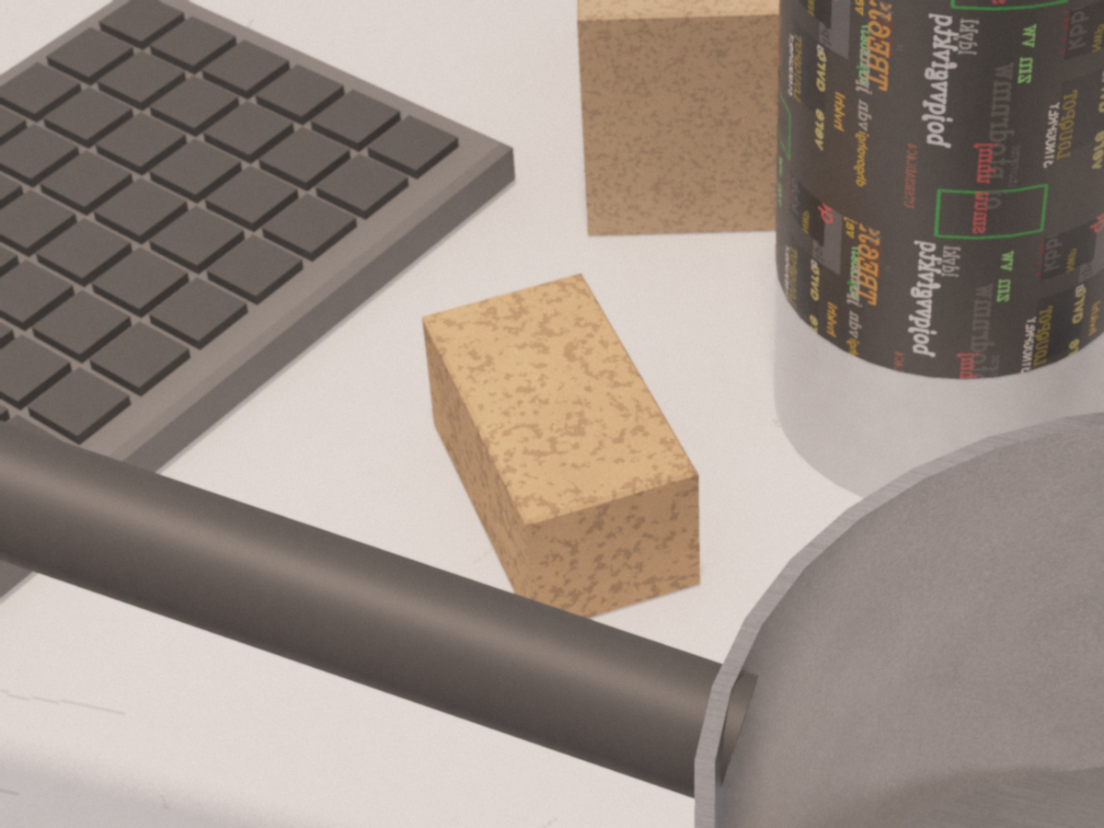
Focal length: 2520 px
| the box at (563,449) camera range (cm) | 51.6 |
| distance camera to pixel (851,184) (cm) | 49.4 |
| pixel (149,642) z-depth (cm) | 52.9 |
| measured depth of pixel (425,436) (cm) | 57.0 |
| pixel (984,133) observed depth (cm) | 47.3 |
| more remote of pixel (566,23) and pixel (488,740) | pixel (566,23) |
